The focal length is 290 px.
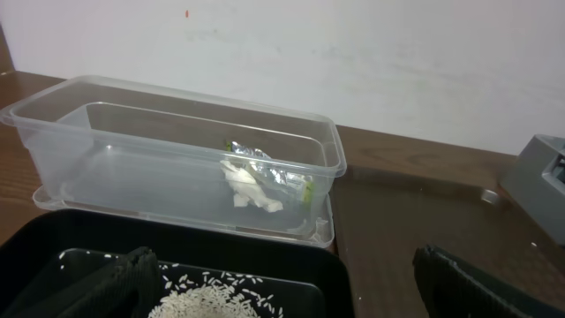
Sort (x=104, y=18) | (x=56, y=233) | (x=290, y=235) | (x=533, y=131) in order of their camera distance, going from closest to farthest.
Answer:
(x=56, y=233) → (x=290, y=235) → (x=104, y=18) → (x=533, y=131)

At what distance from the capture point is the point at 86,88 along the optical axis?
0.348 m

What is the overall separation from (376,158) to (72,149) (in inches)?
17.38

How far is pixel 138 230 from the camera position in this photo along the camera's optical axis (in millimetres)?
259

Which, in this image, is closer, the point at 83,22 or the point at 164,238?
the point at 164,238

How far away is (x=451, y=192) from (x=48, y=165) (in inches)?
20.95

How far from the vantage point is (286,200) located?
0.977ft

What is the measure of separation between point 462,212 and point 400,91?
0.883ft

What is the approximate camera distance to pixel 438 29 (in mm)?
519

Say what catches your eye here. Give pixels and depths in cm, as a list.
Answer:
- plain white wall (353, 53): 54.2 cm

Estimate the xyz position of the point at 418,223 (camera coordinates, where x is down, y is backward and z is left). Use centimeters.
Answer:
(8.4, -37.9, -17.7)

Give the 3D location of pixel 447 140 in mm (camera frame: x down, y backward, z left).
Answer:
(-41, -629, -359)

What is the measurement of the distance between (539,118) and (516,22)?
220 millimetres

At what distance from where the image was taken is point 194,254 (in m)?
0.266

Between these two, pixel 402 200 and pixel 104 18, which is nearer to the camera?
pixel 402 200

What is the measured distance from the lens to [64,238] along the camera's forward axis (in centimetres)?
25.7

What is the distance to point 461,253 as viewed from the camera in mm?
345

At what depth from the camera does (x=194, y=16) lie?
516mm
